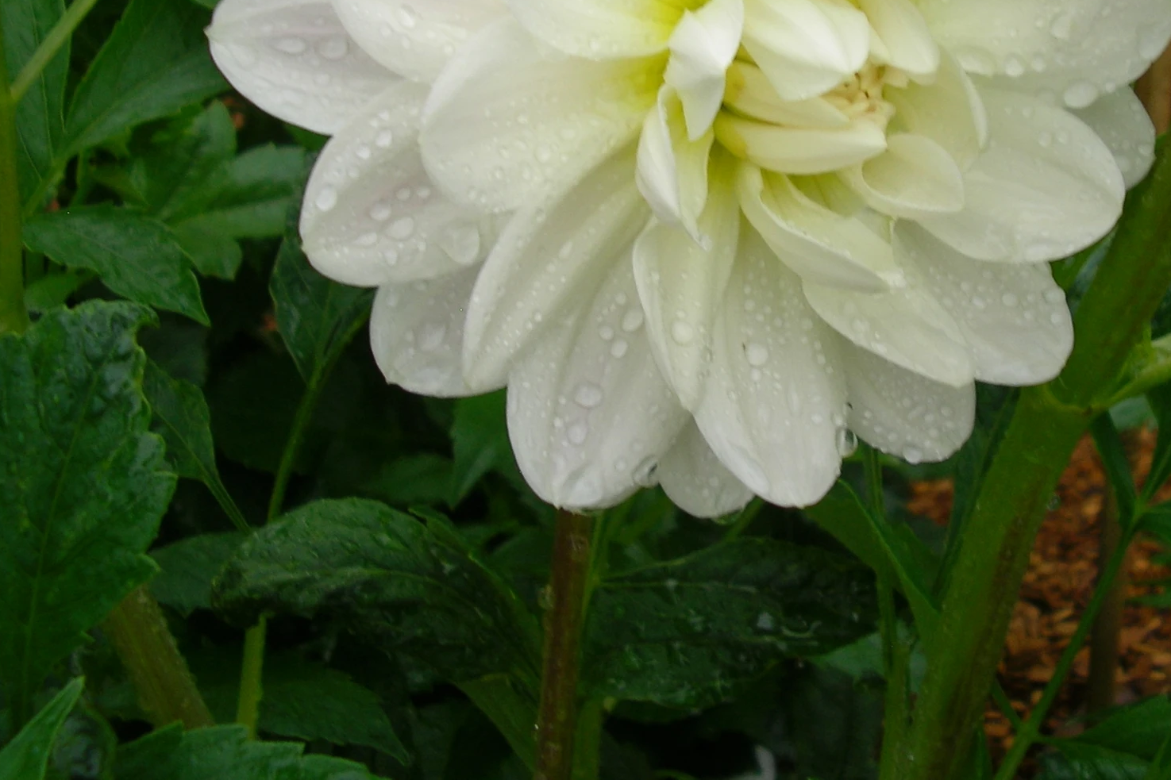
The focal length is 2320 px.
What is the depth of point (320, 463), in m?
0.490
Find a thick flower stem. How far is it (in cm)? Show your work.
Position in the image: (156, 662)
Endpoints: (122, 599), (189, 728)
Size in pixels = √((189 - 122)² + (728 - 599)²) = 145 px
True size ≈ 2.2 cm
Distance from the camera = focal length × true size / size in pixels = 2320 × 2.2 / 145 = 35.2 cm
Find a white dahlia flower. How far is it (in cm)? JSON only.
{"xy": [717, 58], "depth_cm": 28.9}
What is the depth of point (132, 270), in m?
0.372
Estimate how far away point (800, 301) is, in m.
0.316
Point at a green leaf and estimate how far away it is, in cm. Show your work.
Position in the image: (50, 487)
Endpoints: (18, 719), (75, 311)
Size in pixels = √((75 - 18)² + (719 - 311)²) = 412 px
True size ≈ 5.7 cm
Distance from the camera = focal length × true size / size in pixels = 2320 × 5.7 / 412 = 32.1 cm
